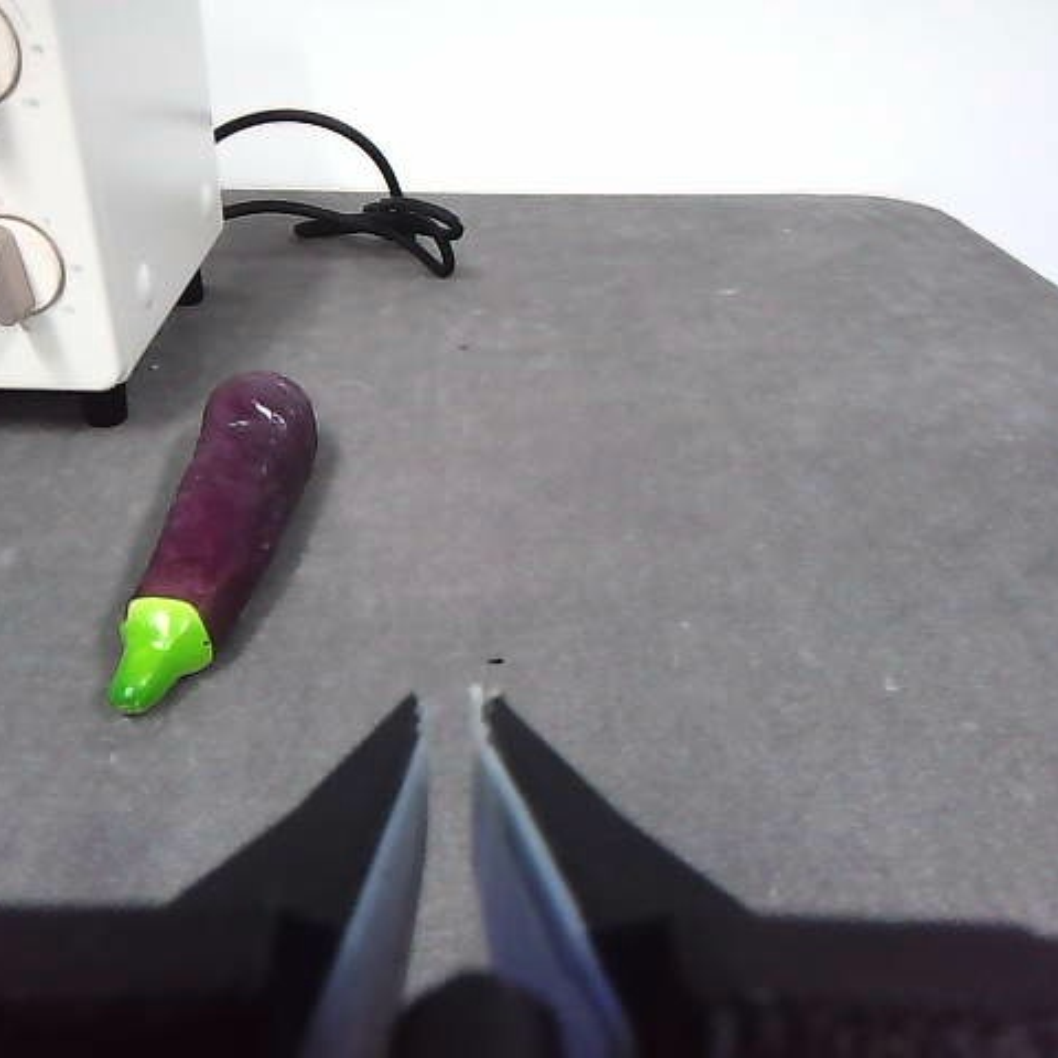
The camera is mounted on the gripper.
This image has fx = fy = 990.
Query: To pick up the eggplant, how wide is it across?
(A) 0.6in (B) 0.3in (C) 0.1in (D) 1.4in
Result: (D)
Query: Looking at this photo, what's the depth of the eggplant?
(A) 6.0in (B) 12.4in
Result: (B)
